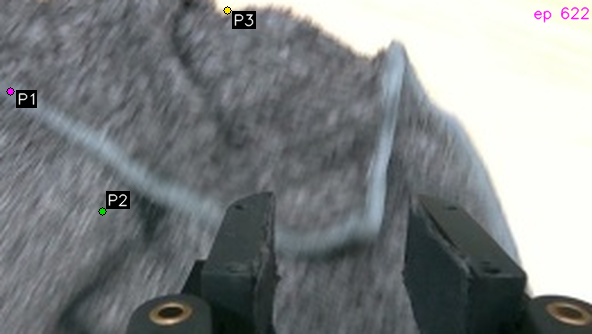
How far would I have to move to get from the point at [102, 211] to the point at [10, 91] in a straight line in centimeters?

approx. 8.1 centimeters

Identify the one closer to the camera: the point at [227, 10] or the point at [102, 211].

the point at [102, 211]

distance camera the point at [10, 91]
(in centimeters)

approx. 21.3 centimeters

